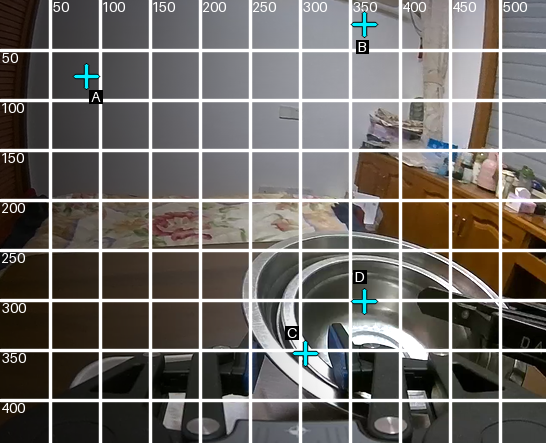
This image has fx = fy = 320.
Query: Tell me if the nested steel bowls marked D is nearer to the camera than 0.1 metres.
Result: No.
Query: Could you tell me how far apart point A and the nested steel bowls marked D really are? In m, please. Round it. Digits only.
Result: 2.3
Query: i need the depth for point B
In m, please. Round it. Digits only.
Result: 2.0
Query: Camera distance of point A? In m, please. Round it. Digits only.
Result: 1.7
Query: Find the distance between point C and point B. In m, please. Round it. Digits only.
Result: 2.6
